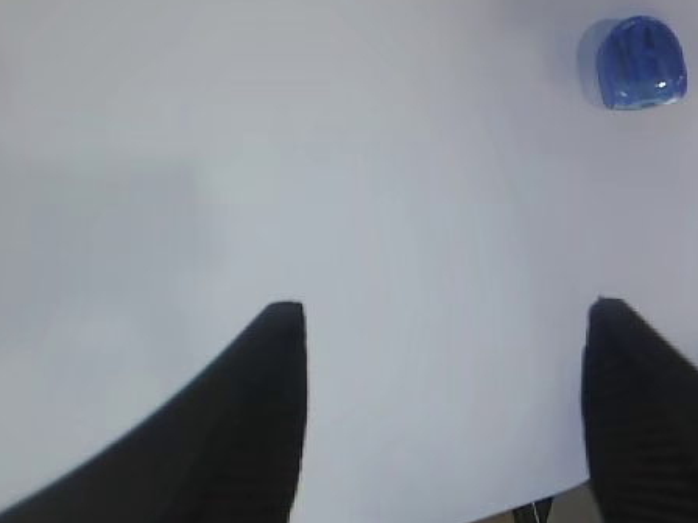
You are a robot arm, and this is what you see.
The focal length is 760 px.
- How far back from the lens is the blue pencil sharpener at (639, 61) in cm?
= 34.1
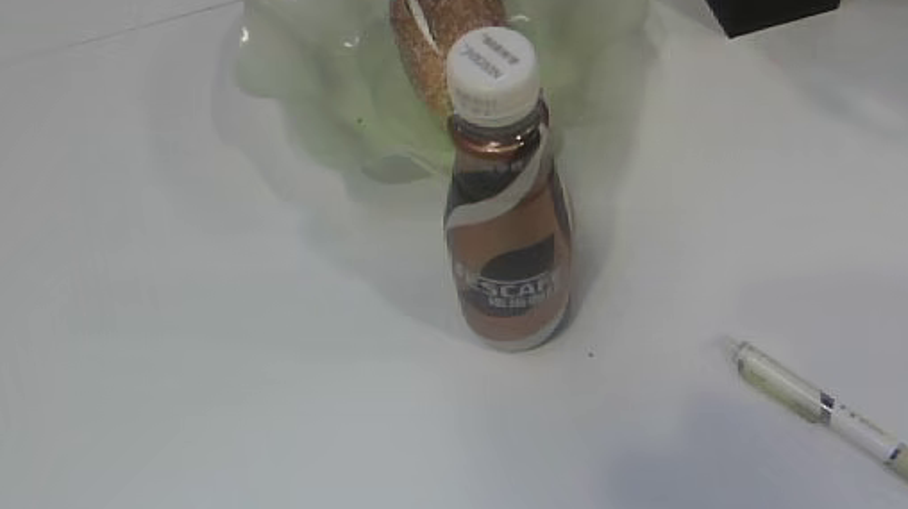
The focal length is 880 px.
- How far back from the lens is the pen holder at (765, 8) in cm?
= 50.4
